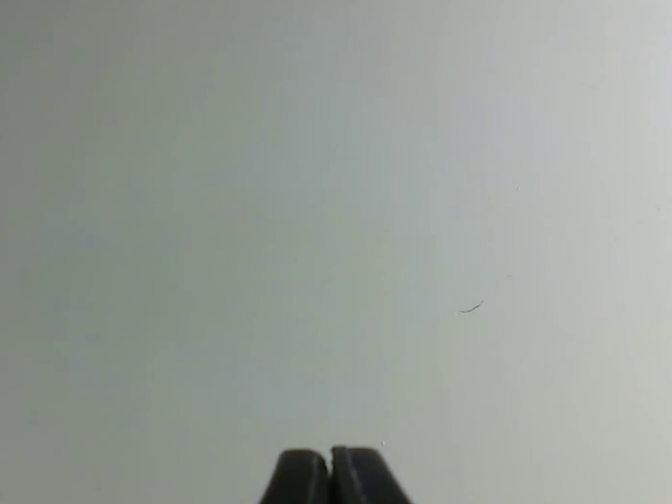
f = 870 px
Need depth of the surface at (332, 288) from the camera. 738 millimeters
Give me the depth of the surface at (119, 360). 737 millimeters
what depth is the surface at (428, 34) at 744 millimeters
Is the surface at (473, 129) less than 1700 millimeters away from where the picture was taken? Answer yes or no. yes
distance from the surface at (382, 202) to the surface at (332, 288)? 85 millimeters
